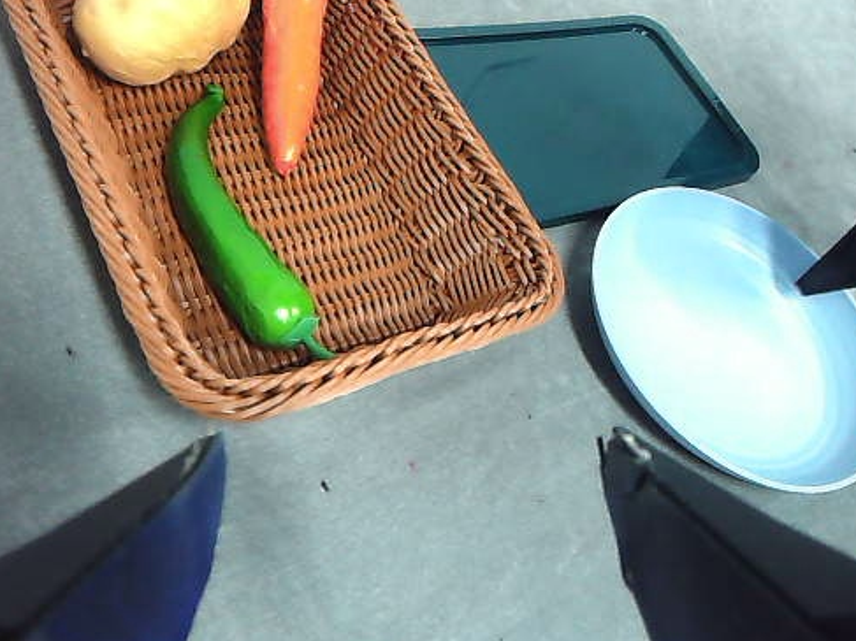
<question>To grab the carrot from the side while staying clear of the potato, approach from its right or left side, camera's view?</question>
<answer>Right</answer>
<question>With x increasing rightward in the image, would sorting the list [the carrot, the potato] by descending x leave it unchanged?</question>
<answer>Yes</answer>
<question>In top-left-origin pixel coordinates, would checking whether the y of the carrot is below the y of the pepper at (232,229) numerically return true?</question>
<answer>Yes</answer>
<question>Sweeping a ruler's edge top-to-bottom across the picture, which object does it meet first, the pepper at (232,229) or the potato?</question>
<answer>The potato</answer>
